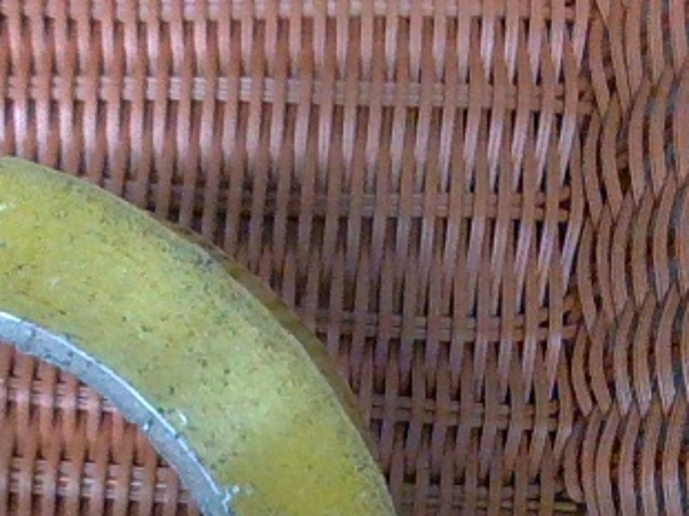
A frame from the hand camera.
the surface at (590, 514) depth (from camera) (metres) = 0.178
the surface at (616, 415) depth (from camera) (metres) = 0.177
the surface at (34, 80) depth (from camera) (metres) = 0.196
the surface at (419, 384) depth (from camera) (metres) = 0.186
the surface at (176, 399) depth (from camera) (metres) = 0.079
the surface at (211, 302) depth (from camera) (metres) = 0.080
